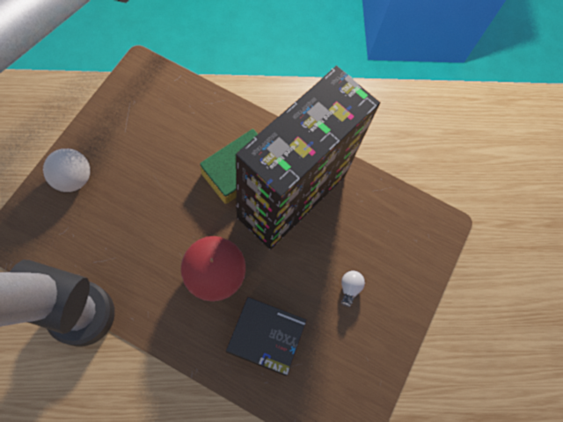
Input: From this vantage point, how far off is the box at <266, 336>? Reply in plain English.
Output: Maybe 628 millimeters.
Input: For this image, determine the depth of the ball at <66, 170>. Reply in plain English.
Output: The ball at <66, 170> sits about 654 millimeters away.
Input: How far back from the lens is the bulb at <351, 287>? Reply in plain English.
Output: 659 millimeters, roughly.
